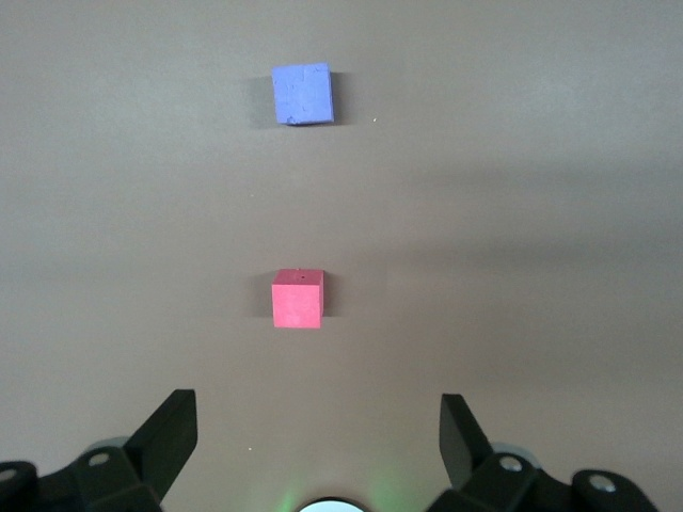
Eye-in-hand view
How far does the hand have to reach forward to get level with the block at pixel column 302, row 85? [millimeters] Return JSON.
=> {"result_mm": 302}
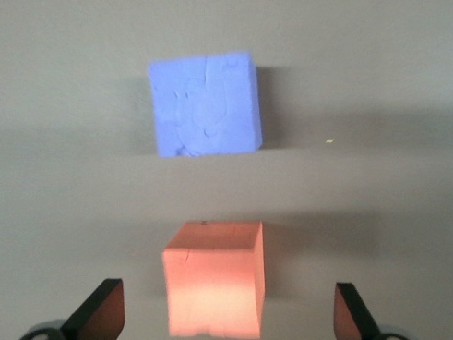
How far does the hand have to reach forward to get level with the block at pixel column 205, row 95? [millimeters] Return JSON.
=> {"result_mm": 61}
